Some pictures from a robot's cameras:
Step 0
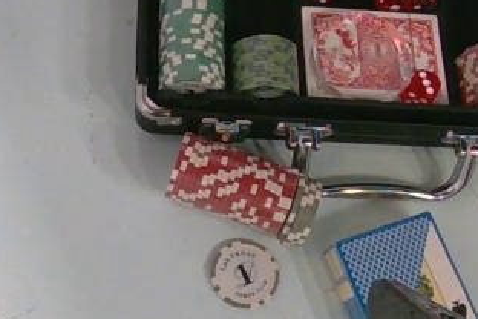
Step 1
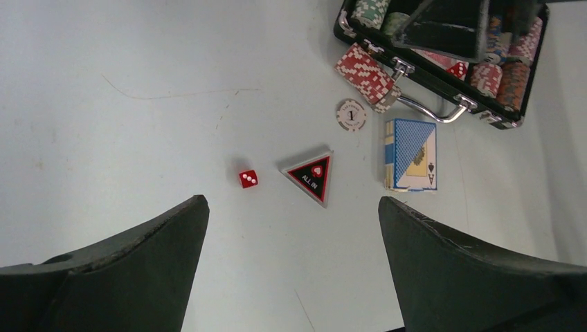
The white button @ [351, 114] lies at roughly 37.9 centimetres from the camera.
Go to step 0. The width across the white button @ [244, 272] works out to 3.9 centimetres.
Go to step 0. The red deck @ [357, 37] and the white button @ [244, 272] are 16.3 centimetres apart.
